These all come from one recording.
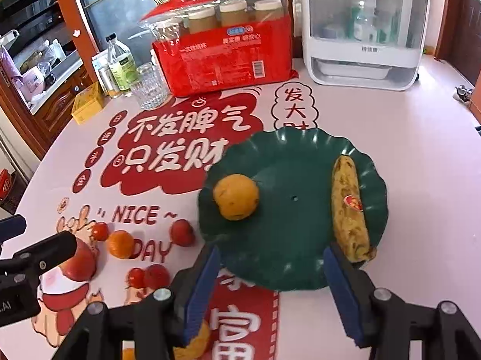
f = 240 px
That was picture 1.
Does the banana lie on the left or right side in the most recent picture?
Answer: Right.
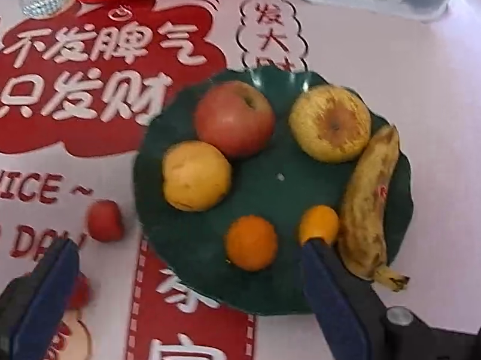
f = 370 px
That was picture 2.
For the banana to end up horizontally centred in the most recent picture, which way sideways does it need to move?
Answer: Left.
